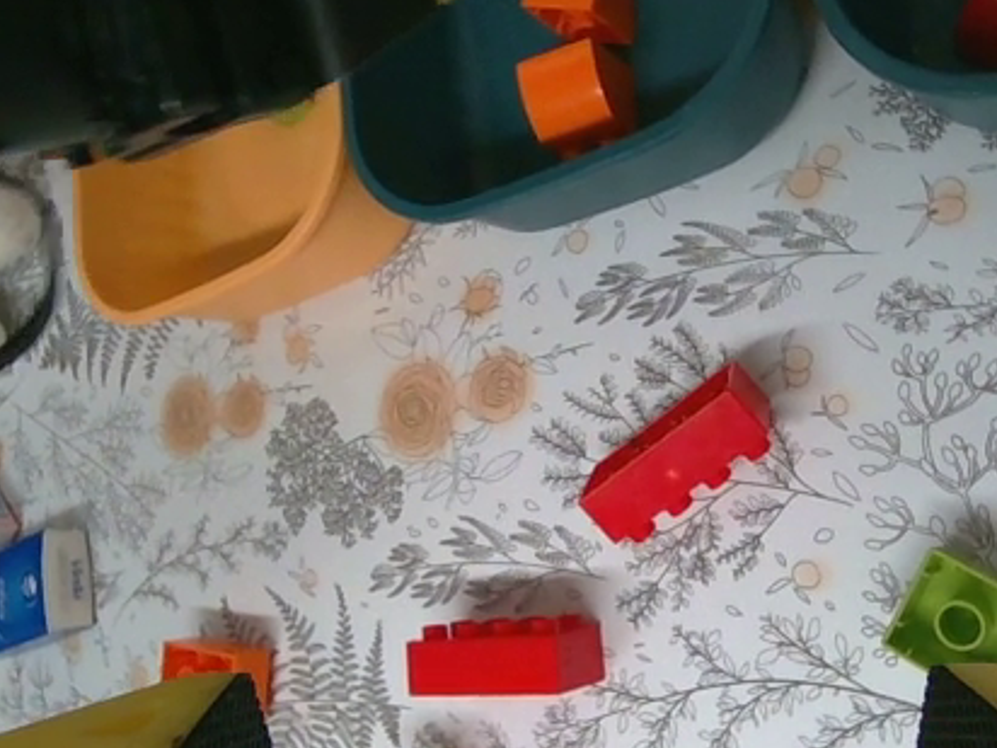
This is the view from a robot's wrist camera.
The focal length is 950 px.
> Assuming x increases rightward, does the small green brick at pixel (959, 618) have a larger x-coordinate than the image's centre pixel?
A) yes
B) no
A
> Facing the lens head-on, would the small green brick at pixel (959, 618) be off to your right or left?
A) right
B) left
B
